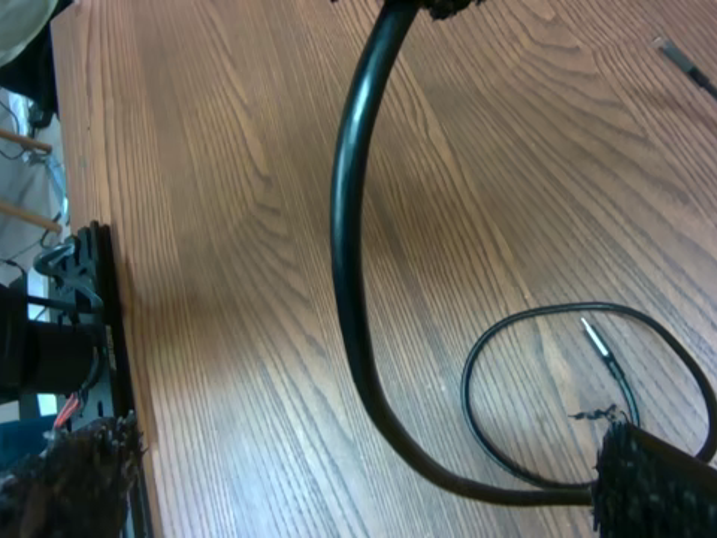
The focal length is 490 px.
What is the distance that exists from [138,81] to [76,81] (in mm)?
124

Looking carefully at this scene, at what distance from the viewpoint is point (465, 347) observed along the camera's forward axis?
348 millimetres

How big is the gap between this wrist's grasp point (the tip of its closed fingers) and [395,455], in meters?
0.274

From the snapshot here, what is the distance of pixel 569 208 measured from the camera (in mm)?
342

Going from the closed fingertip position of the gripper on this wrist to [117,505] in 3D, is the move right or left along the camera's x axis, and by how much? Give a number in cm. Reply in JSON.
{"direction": "left", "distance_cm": 4.6}

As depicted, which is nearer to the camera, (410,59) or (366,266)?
(366,266)

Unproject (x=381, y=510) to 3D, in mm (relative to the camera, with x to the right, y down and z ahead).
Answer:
(17, 171, 343)

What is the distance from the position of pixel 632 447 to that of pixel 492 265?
279mm

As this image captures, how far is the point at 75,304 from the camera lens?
0.485 meters

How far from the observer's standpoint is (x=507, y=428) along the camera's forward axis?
323 millimetres

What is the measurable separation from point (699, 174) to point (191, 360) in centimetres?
43.0

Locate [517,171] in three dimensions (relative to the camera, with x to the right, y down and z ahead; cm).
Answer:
(12.1, -7.5, 36.5)

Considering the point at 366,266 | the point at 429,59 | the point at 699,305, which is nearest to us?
the point at 699,305

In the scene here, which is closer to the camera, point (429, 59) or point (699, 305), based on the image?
point (699, 305)

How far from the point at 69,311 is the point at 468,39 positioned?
1.481 ft

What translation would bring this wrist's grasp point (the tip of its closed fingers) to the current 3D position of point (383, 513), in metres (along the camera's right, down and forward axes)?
(0.015, 0.139, 0.247)

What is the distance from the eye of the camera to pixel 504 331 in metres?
0.339

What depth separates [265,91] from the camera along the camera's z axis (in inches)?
19.65

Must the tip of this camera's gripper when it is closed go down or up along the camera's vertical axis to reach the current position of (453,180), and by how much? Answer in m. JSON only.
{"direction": "up", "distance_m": 0.106}

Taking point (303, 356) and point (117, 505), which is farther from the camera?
point (303, 356)

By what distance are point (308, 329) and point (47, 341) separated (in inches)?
8.92

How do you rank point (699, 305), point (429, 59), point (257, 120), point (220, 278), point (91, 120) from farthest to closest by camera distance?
point (91, 120) → point (257, 120) → point (220, 278) → point (429, 59) → point (699, 305)

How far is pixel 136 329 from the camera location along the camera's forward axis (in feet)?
1.604

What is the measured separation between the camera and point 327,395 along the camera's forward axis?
38.4 cm

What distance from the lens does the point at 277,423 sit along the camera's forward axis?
39.7cm

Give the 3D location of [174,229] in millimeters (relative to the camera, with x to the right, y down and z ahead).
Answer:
(-190, -41, 503)

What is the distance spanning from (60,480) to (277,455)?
1.109 ft
